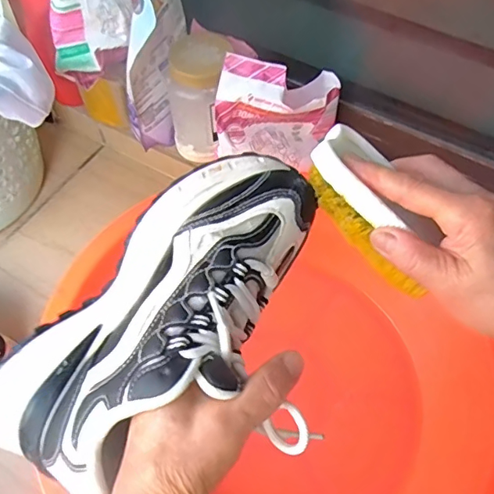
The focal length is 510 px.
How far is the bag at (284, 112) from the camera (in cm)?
73.0
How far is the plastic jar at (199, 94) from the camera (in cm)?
77.4
